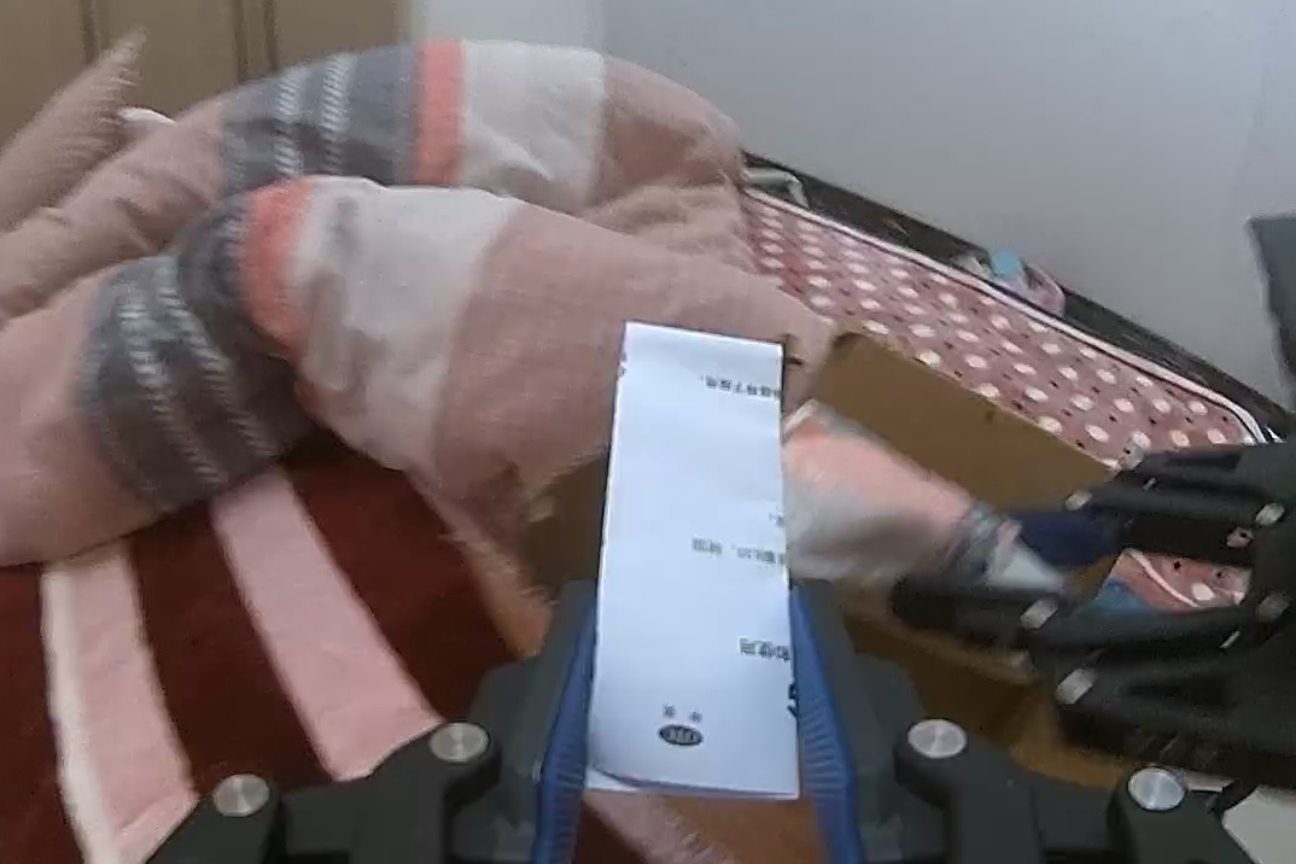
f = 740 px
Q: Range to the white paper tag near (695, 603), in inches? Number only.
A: 4.6
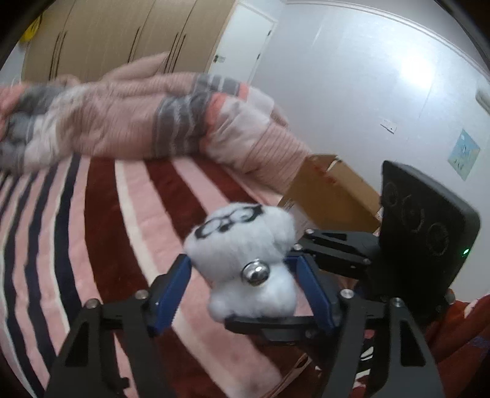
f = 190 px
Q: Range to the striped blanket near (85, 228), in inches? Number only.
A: 9.0
